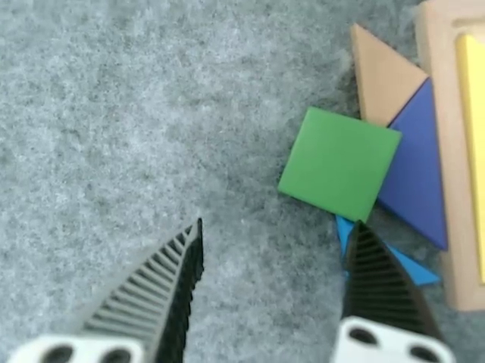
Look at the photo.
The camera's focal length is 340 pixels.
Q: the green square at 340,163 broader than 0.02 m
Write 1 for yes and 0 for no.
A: 1
